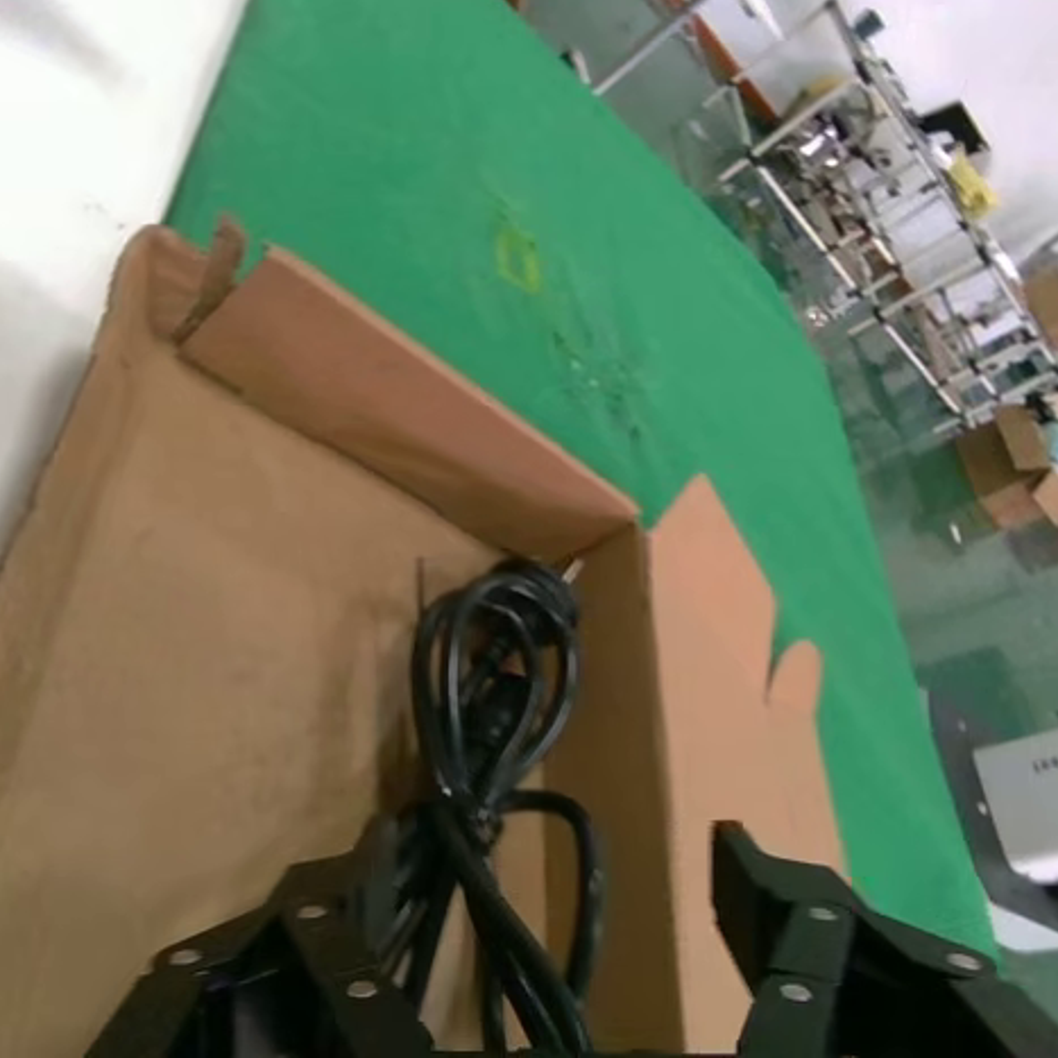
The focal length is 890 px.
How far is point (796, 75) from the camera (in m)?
4.644
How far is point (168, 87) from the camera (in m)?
0.349
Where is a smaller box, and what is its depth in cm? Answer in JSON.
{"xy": [1020, 490], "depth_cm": 473.5}
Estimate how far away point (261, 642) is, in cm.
25.9
